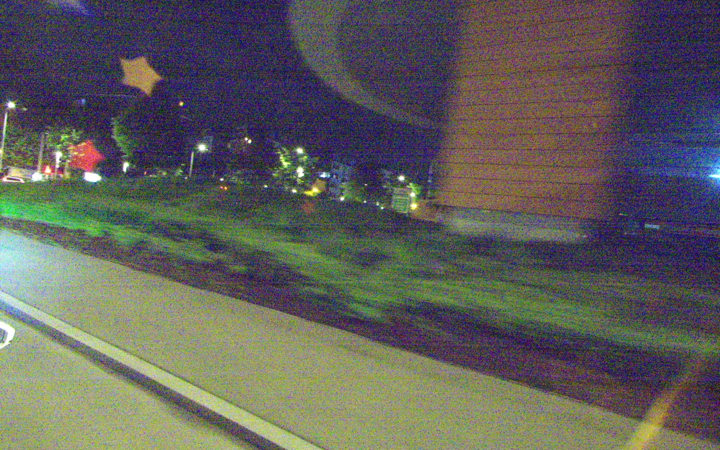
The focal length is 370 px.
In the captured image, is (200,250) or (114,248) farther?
(114,248)

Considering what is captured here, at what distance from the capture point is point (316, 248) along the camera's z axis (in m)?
7.22

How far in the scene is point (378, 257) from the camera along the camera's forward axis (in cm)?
691

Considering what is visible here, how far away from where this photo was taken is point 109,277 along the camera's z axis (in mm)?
6554

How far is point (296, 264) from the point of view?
620 cm

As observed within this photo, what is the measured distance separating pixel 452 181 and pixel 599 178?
2686 mm

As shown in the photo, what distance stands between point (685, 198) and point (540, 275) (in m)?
32.6

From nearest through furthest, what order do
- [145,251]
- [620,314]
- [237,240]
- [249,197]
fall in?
[620,314], [237,240], [145,251], [249,197]

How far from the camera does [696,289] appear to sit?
15.8 ft

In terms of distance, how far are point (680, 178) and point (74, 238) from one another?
38382 mm

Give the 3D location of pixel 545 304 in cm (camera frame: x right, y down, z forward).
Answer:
(252, 92, 508)

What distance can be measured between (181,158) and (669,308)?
143 feet

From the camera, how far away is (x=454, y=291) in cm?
548

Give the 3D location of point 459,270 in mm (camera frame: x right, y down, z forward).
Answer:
(1652, 577, 6207)

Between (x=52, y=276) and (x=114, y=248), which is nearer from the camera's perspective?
(x=52, y=276)

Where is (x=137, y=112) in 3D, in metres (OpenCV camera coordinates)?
(-22.42, -11.81, 37.08)

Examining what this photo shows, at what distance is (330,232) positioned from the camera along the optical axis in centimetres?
794

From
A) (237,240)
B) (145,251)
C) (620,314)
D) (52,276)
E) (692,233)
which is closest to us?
(620,314)

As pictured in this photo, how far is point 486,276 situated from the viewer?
242 inches

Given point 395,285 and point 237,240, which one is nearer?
point 395,285

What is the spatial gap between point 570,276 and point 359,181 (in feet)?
220

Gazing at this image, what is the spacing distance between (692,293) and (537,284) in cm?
189

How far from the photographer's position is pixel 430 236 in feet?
23.3
